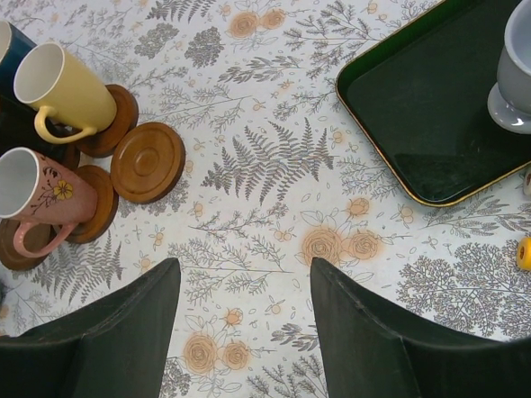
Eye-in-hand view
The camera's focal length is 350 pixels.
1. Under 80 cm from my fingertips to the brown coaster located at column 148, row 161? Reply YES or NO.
YES
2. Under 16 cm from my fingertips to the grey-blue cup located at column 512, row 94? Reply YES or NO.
NO
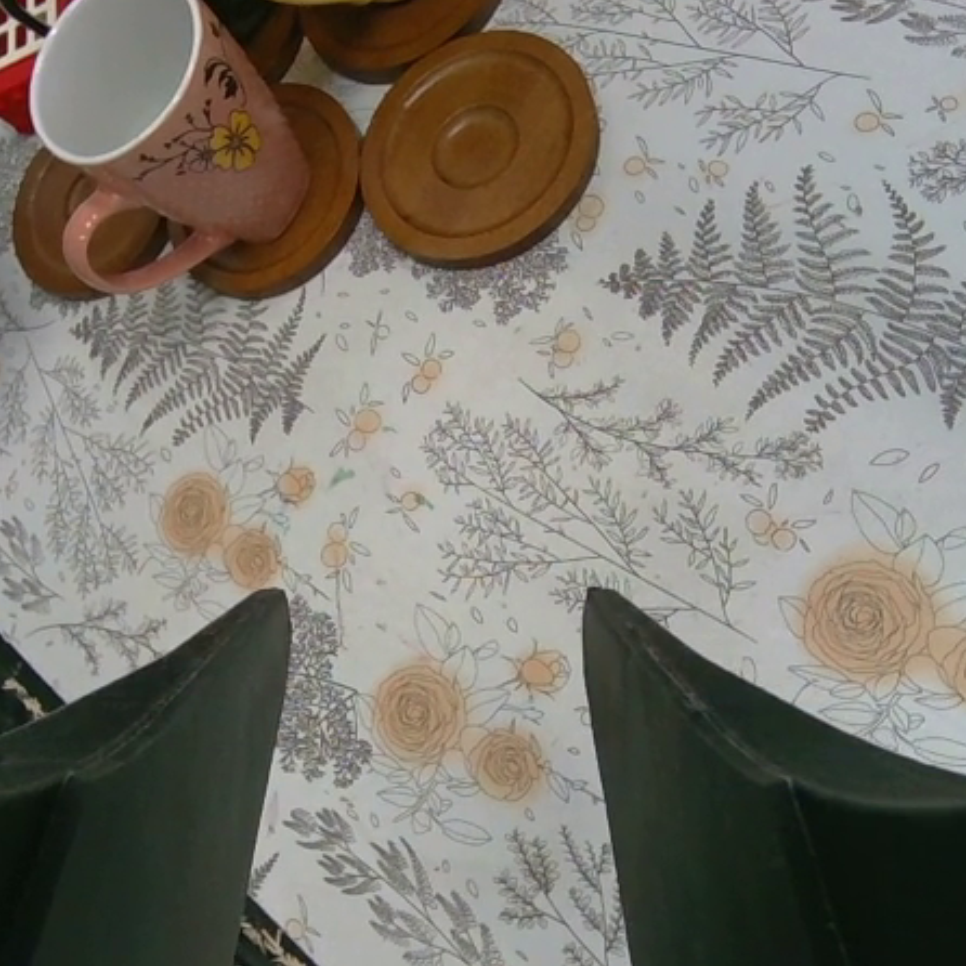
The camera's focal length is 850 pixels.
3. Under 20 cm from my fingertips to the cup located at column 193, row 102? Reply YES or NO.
NO
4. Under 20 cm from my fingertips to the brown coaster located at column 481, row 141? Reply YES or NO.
NO
